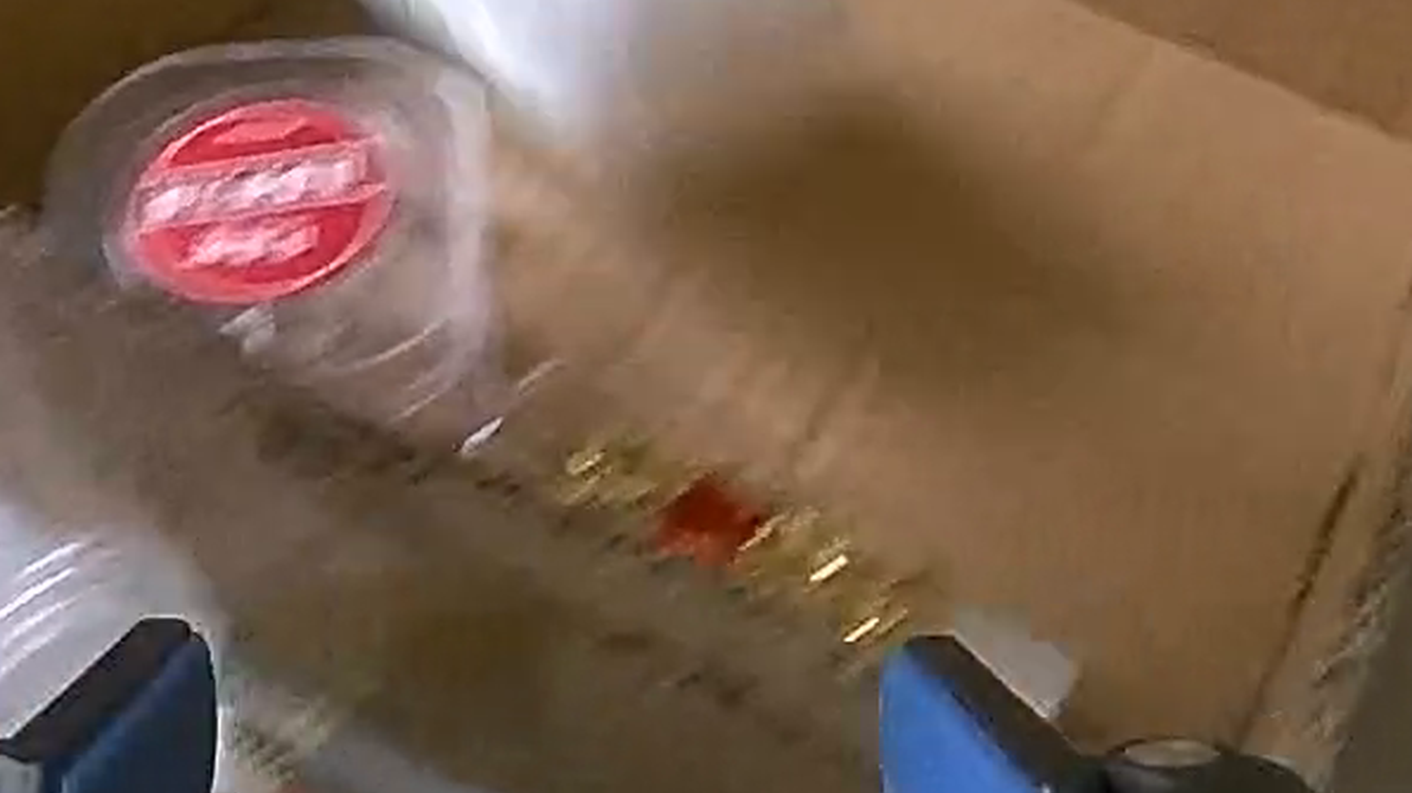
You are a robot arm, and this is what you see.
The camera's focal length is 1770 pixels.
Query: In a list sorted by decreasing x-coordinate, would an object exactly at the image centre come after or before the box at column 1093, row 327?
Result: after
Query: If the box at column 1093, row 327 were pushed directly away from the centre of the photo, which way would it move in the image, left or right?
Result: right
